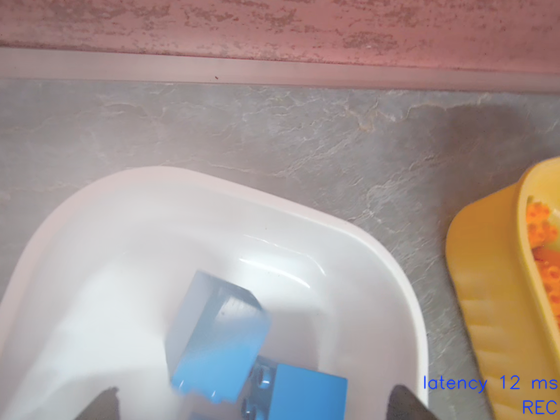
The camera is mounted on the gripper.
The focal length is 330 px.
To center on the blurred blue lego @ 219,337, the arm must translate left.
